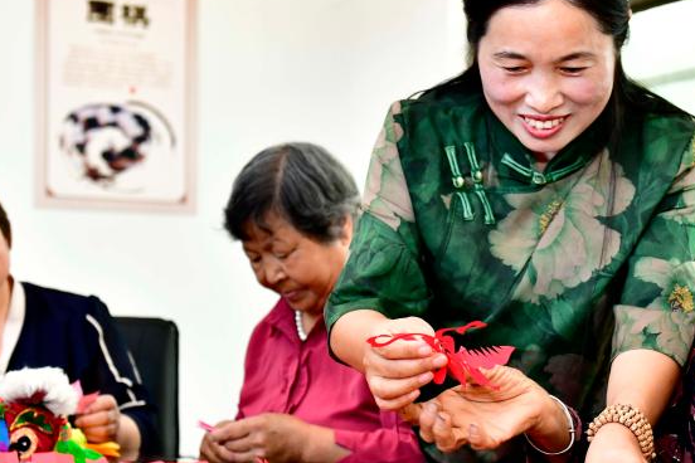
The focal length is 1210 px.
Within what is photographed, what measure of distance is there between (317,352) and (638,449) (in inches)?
48.6

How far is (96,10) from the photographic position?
4677 millimetres

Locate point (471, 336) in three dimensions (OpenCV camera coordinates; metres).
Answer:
(0.17, 0.14, 1.61)

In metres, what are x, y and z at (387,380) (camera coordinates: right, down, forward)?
(0.04, 0.17, 1.36)

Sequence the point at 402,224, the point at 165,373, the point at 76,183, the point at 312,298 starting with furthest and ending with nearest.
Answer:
the point at 76,183 → the point at 165,373 → the point at 312,298 → the point at 402,224

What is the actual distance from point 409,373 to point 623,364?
29 cm

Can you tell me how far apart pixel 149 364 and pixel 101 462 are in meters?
1.26

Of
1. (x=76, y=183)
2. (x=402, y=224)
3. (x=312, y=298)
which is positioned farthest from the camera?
(x=76, y=183)

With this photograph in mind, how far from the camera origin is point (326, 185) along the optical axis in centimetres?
253

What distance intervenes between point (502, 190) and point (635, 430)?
0.40 meters

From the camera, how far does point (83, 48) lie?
4656 mm

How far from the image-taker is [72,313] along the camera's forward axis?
285cm

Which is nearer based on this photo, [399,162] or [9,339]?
[399,162]

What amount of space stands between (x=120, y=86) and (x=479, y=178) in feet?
10.9

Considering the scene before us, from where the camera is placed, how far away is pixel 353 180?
104 inches

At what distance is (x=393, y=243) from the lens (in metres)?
1.61

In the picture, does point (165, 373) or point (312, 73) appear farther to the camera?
point (312, 73)

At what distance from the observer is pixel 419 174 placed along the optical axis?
163 cm

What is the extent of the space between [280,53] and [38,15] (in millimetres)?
991

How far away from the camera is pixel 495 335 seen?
5.22 feet

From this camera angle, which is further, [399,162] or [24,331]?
[24,331]

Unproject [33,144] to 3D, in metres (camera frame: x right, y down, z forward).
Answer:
(-1.14, -0.32, 4.54)

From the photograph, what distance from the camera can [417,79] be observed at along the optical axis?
15.7 ft
